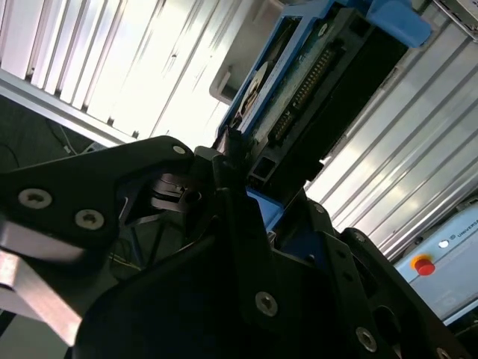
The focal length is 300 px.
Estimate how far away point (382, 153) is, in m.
0.462
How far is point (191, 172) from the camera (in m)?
0.116
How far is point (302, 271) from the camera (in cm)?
9.1
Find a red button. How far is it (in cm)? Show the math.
Position in the image: (426, 268)
Edge pixels: (417, 260), (431, 274)
Size in pixels = sqrt((431 - 417)^2 + (274 - 260)^2) = 20 px
Physical size: about 3.2 cm
Distance from the camera = focal length * physical size / size in pixels = 300 * 3.2 / 20 = 48.0 cm
